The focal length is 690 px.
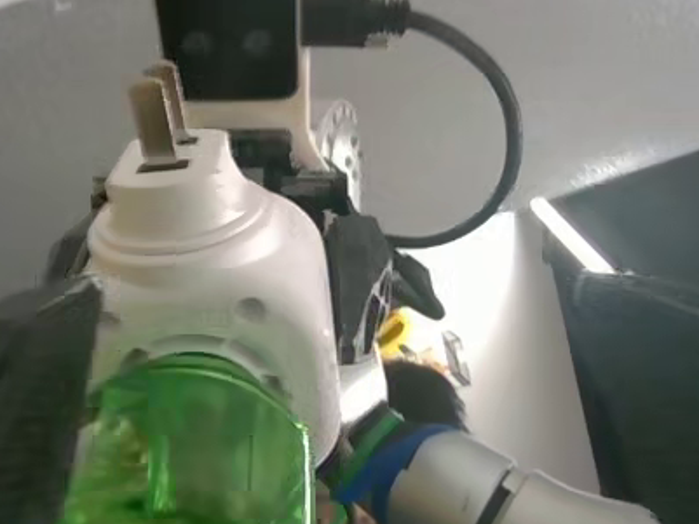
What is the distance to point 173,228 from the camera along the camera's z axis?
0.116 m

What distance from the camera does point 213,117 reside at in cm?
21.9

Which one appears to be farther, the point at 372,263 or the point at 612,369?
the point at 372,263

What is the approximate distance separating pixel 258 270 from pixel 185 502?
3.9 cm

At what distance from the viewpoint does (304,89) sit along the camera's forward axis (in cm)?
22.2

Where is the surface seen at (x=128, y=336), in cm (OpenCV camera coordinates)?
(-3.8, 1.3, 11.6)

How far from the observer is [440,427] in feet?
1.150

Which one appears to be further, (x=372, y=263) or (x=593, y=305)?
(x=372, y=263)

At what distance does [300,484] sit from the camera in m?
0.109

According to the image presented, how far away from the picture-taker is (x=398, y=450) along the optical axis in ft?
1.120

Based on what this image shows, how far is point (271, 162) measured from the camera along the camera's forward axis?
8.57 inches

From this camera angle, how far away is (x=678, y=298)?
8.6cm

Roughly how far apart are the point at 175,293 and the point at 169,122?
32 mm

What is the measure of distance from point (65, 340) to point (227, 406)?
3.1cm

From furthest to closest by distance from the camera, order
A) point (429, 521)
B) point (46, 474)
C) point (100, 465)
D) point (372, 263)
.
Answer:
point (429, 521)
point (372, 263)
point (100, 465)
point (46, 474)

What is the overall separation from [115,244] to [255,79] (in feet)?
0.346

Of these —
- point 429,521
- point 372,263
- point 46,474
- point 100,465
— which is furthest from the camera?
point 429,521

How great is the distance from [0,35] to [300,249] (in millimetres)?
644

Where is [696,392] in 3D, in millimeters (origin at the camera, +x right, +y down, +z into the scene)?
(39, 14, 80)

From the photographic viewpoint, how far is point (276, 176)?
217 millimetres

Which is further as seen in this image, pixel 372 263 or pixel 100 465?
pixel 372 263

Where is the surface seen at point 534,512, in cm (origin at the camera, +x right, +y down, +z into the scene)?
(8.1, 11.0, 31.3)
